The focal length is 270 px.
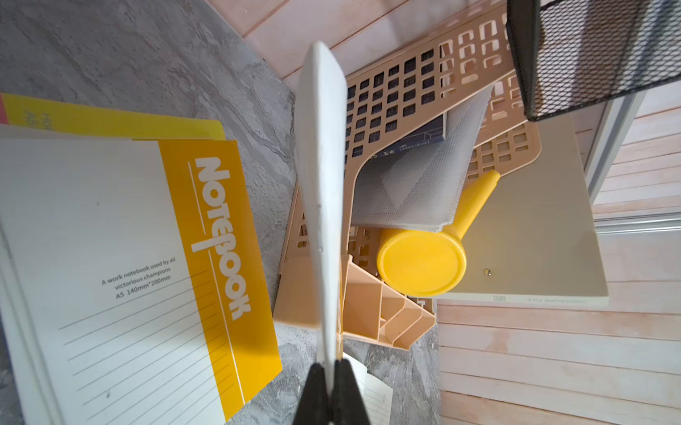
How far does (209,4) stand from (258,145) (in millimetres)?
145

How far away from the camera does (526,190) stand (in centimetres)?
36.5

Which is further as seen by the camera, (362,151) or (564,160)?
(564,160)

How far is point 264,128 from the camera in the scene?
1.046 ft

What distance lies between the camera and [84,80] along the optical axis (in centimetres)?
18.1

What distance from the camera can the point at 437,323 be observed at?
87.6 cm

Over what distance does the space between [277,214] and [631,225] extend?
0.902m

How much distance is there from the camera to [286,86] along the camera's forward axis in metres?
0.363

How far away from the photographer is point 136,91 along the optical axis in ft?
0.682

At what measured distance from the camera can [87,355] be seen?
5.46 inches

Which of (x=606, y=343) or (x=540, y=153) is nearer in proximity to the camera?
(x=540, y=153)

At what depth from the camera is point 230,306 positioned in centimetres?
21.4

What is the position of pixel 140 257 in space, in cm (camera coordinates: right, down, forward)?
(-12.6, 2.7, 16.5)

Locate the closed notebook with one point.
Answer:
(322, 180)

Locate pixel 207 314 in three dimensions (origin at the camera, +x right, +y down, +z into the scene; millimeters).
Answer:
(-100, 71, 197)

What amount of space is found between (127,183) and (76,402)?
4.52 inches

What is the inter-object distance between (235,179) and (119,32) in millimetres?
132

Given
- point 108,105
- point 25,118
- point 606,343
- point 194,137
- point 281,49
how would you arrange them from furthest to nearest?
1. point 606,343
2. point 281,49
3. point 194,137
4. point 108,105
5. point 25,118
